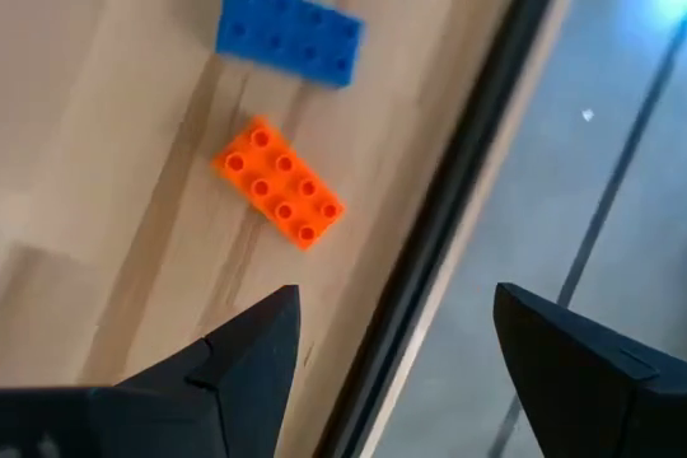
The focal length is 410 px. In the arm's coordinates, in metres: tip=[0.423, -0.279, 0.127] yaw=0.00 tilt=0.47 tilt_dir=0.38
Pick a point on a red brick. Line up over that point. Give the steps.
Red brick: pixel (280, 181)
Spot straight below the gripper: (290, 228)
Error right in the image ~ -0.004 m
Error up in the image ~ 0.024 m
Image right, in the arm's axes = (cos(yaw), sin(yaw)) = (cos(0.00), sin(0.00)) = (1.000, 0.000)
Image up, in the arm's axes = (-sin(yaw), cos(yaw)) = (0.000, 1.000)
Move = error right * image right + error up * image up = -0.004 * (1.000, 0.000) + 0.024 * (0.000, 1.000) = (-0.004, 0.024) m
New position = tip + move = (0.423, -0.279) + (-0.004, 0.024) = (0.419, -0.255) m
Distance to move = sqrt((-0.004)**2 + 0.024**2) = 0.024 m
Lined up before moving (within 0.02 m)? 0.024 >= 0.02, so no
